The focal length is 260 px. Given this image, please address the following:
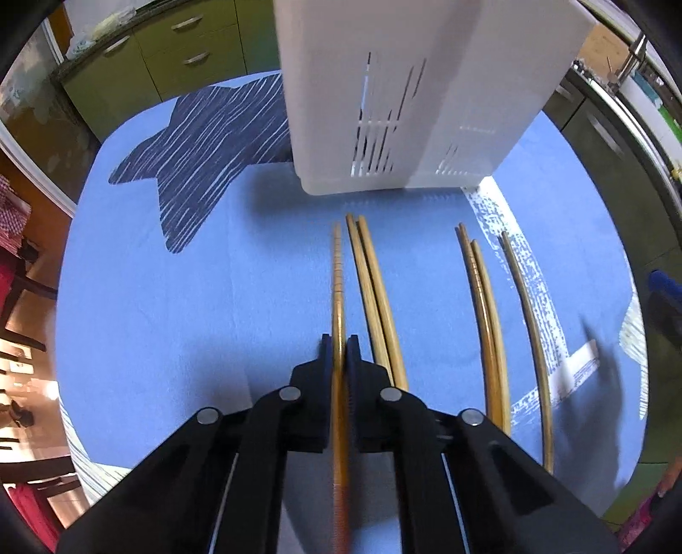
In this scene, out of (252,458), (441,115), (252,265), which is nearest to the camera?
(252,458)

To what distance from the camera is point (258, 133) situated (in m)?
0.18

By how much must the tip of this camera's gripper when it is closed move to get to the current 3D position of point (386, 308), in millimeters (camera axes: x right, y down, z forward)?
(26, -20, 5)

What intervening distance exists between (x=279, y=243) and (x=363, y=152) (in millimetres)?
68

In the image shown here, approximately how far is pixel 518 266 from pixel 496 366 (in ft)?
0.23

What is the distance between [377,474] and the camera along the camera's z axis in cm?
10.8

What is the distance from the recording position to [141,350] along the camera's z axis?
12.2cm

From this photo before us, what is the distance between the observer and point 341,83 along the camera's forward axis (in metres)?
0.08

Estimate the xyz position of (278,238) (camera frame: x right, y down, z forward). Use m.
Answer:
(-0.035, -0.024, 0.148)

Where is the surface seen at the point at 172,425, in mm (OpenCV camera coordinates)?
(-94, 83, 110)

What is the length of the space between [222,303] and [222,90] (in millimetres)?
225

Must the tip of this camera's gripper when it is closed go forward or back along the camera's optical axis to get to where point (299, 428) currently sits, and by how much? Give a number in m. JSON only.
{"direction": "back", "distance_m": 0.063}

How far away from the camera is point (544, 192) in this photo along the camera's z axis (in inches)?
6.94

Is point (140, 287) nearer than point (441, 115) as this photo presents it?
No

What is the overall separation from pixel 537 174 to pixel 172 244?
313 millimetres

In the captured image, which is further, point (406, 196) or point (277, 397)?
point (406, 196)

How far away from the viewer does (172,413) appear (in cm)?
11.2

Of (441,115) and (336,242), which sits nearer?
(441,115)

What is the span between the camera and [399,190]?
0.533 feet

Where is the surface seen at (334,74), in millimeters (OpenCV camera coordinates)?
(-1, -76, 76)

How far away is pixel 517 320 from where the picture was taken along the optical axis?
13.8 cm

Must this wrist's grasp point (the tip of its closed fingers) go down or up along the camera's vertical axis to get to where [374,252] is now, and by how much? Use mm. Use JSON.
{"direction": "up", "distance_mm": 50}

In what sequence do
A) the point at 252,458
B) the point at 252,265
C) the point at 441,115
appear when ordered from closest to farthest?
the point at 252,458
the point at 441,115
the point at 252,265

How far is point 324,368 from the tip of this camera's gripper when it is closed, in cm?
3.6

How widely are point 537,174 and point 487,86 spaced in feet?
0.54

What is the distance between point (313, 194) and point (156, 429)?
174 millimetres

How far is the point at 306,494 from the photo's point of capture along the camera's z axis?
0.338ft
